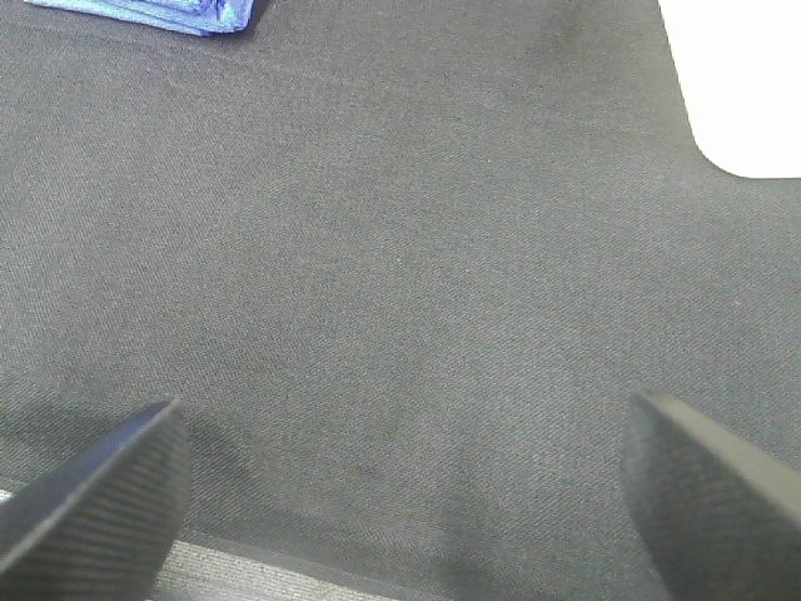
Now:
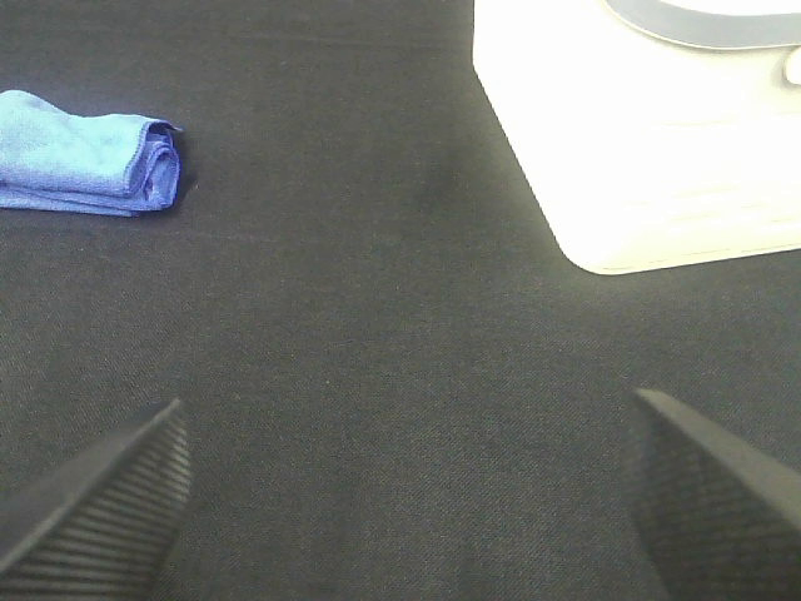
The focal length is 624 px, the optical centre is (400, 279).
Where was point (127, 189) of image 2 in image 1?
[196, 5]
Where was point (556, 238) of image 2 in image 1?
[689, 122]
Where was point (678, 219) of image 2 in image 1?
out of view
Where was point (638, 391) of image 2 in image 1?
[751, 321]
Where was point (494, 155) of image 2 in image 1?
[631, 3]
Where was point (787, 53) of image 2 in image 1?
out of view
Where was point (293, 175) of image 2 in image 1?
[385, 4]
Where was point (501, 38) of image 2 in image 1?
out of view
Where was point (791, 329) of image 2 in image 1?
out of view
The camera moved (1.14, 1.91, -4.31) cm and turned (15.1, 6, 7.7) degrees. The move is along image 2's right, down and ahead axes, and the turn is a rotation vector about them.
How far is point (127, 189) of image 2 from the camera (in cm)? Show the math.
Match in image 1: (196, 5)
Lens distortion: small
Corrected for the turn = (196, 5) rotated by (-15.1, -6, -7.7) degrees = (115, 209)
Parallax in y = 209 - 189 = 20 px
Pixels from centre = 209 - 279 = -70 px
Depth = (focal length · move down - pixels from centre · move ahead) / parallax = (624 · 1.91 - (-70) · (-4.31)) / 20 = (1191.84 - 301.7) / 20 = 890.14 / 20 = 44.5 cm
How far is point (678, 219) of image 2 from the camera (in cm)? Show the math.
Match in image 1: out of view, so can't triangulate
Estimated depth ≈ 37.0 cm
